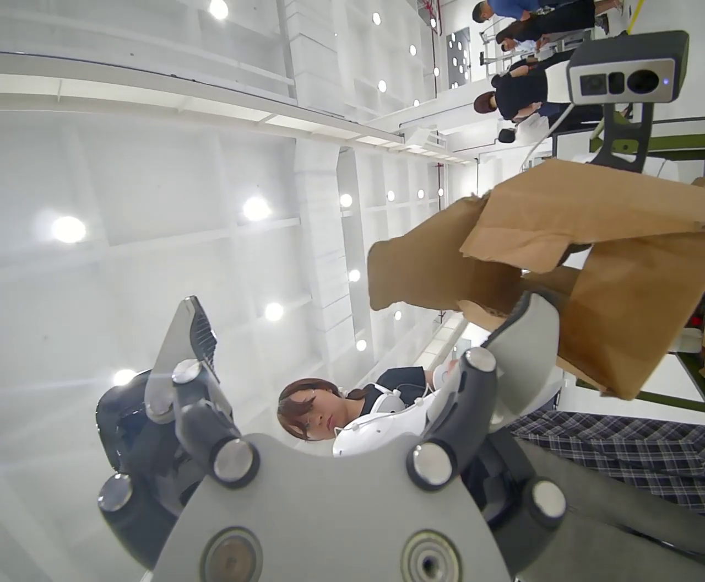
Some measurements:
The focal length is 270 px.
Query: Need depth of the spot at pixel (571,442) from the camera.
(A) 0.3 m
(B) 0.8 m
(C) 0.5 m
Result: C
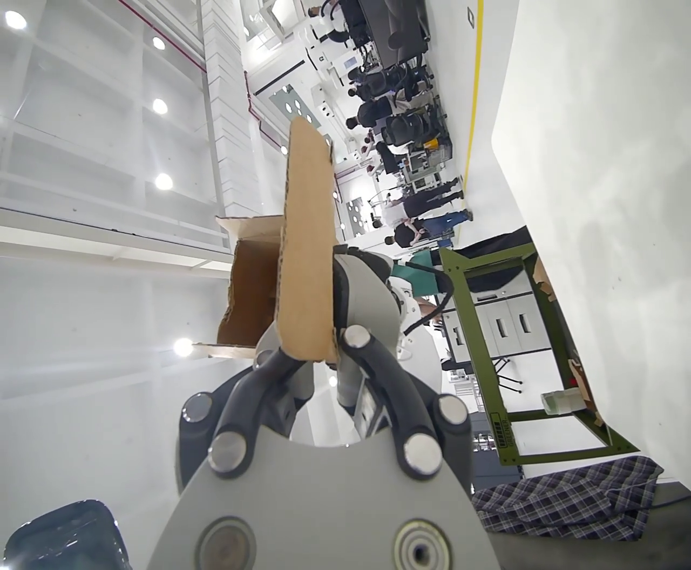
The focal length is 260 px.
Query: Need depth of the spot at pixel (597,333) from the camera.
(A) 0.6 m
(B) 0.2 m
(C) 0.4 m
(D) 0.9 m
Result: C
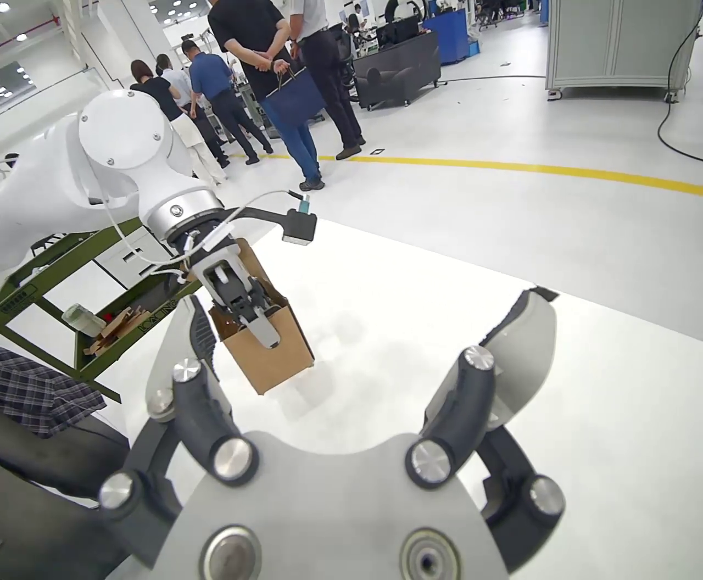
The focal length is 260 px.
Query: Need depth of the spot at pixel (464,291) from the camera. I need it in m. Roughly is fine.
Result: 0.4 m.
